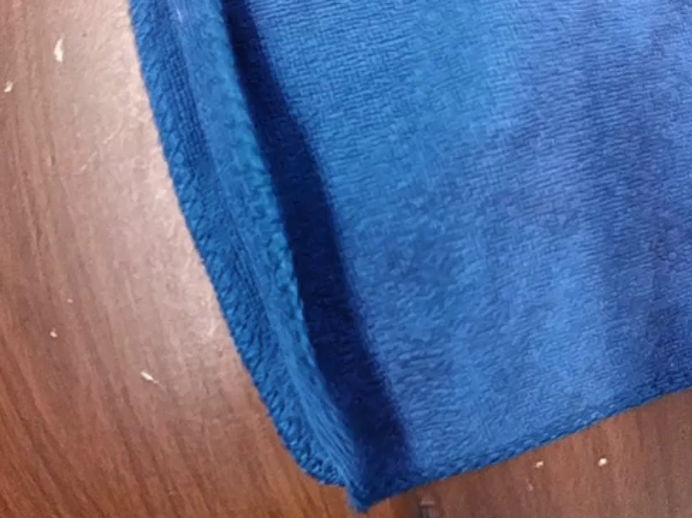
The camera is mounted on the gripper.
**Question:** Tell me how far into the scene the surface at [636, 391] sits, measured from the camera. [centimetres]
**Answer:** approximately 10.0 cm

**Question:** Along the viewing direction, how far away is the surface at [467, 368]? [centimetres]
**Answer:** approximately 10.3 cm

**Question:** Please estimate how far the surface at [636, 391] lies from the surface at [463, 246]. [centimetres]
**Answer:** approximately 5.8 cm

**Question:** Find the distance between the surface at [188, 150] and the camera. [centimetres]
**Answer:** approximately 10.1 cm

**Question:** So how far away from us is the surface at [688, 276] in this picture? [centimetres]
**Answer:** approximately 9.5 cm

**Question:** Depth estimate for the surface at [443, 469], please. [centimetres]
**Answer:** approximately 10.5 cm

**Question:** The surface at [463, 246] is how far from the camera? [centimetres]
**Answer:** approximately 10.1 cm

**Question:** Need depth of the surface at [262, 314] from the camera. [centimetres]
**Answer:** approximately 10.3 cm

